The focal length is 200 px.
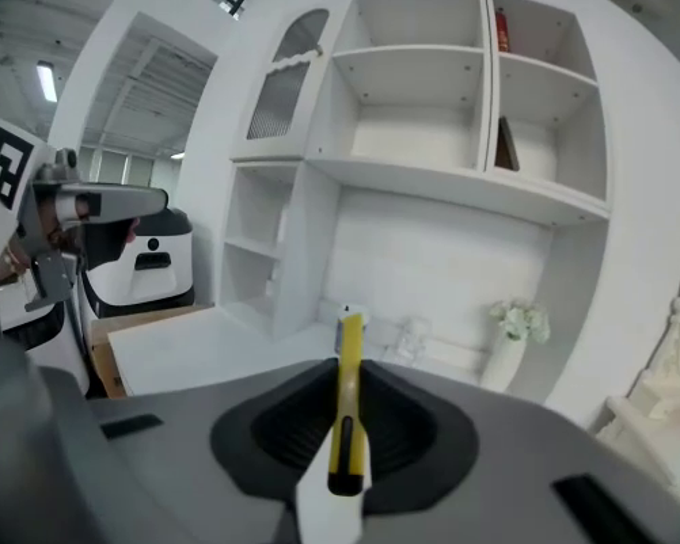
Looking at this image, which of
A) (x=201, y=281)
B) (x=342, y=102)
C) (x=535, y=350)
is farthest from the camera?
(x=201, y=281)

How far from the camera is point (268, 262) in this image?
2.720 feet

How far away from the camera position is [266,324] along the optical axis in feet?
2.111

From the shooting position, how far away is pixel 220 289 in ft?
2.157

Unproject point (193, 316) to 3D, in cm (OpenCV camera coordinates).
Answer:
(-46.8, 14.7, 57.8)

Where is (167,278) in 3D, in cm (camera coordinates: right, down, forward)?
(-79.8, 4.1, 79.9)

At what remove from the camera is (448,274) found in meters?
0.569

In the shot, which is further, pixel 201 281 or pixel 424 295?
pixel 201 281

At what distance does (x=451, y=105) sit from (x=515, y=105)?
193 millimetres

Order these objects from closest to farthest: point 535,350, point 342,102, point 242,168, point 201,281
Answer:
point 535,350 → point 342,102 → point 242,168 → point 201,281

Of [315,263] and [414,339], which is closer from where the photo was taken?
[414,339]

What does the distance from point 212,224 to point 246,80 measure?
88.3 cm

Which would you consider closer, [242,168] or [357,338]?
[357,338]

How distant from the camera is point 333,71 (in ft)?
1.349

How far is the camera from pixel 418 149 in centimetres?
54.9

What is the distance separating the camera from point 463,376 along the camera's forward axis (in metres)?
0.509

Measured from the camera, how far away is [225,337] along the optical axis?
0.531m

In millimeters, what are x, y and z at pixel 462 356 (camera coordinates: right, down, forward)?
(375, 267, 552)

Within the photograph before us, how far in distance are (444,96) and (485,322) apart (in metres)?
0.697

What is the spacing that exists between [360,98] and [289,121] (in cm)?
30.6

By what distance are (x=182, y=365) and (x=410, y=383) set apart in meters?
0.516

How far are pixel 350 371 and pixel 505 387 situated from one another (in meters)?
0.562

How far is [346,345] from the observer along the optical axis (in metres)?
0.112
